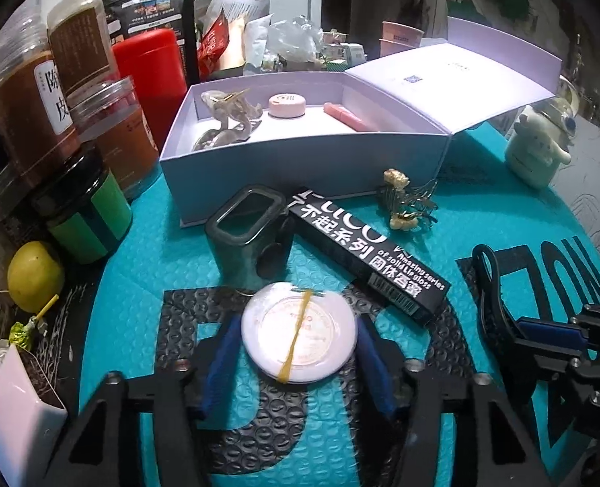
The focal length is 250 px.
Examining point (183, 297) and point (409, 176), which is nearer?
point (183, 297)

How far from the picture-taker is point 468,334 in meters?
0.119

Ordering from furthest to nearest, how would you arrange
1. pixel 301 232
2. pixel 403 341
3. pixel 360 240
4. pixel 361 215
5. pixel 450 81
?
pixel 450 81 > pixel 361 215 > pixel 301 232 > pixel 360 240 > pixel 403 341

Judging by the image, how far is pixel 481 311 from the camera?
12.5 centimetres

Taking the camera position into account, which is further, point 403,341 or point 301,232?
point 301,232

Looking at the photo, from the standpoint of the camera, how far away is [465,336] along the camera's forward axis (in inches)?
4.64

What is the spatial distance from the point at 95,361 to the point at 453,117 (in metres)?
0.337

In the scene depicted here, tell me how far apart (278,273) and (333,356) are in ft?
0.178

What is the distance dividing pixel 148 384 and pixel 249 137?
25.6 cm

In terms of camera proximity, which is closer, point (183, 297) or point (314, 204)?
point (183, 297)

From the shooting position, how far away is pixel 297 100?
286 millimetres

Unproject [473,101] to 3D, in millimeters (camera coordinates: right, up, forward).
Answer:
(177, 146, 173)

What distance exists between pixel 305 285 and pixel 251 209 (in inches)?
2.11

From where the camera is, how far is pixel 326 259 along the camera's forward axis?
0.154 metres

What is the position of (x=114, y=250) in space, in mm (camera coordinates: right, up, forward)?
(-147, -4, 156)

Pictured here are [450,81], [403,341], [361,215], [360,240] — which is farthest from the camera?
[450,81]

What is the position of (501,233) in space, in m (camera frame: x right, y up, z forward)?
(0.190, 0.012, 0.175)

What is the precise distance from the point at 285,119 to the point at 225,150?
187 millimetres

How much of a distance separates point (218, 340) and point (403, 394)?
73 mm

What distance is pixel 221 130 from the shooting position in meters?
0.228

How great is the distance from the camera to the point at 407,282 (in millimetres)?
122

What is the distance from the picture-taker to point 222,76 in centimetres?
32.5

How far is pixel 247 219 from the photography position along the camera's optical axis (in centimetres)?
12.1
